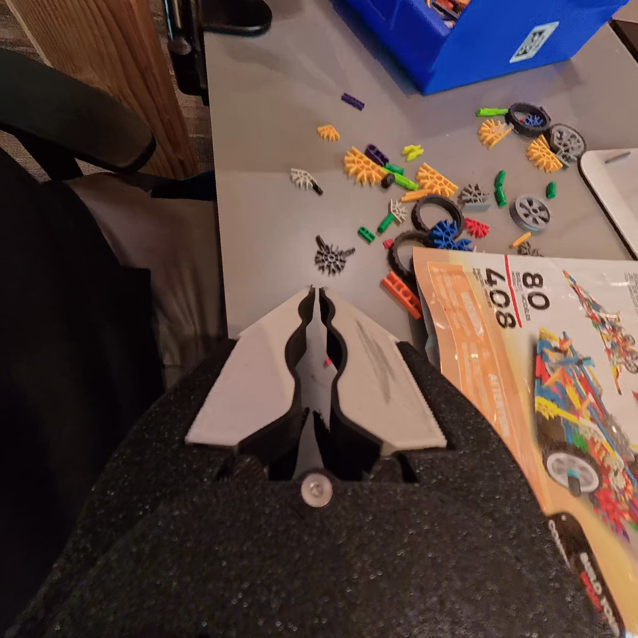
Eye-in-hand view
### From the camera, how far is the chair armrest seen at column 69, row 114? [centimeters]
About 28.9 centimeters.

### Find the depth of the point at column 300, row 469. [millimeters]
About 152 millimeters.

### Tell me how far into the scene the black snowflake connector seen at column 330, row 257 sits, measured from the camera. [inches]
About 7.7 inches.

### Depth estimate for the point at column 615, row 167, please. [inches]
About 11.3 inches.

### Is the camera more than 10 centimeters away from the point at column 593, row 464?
Yes.

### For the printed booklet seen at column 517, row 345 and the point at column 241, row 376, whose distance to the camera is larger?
The printed booklet seen at column 517, row 345.

